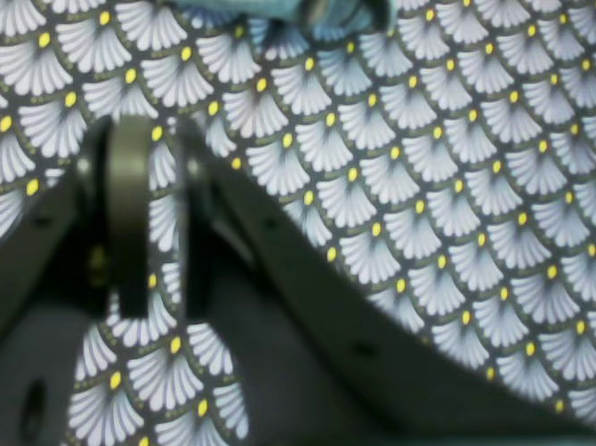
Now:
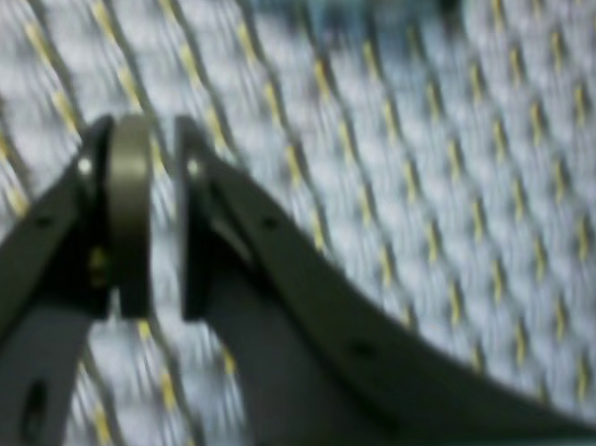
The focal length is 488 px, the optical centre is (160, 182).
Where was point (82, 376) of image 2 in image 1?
hidden
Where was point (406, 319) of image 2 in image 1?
hidden
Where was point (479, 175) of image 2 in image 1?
[423, 178]
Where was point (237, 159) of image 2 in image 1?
hidden
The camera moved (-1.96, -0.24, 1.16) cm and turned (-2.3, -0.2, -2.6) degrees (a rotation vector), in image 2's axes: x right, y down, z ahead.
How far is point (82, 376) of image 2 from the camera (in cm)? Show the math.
In image 1: hidden, so can't triangulate
Depth ≈ 18.1 cm
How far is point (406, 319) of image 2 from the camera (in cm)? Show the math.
In image 1: hidden, so can't triangulate
Depth ≈ 21.6 cm
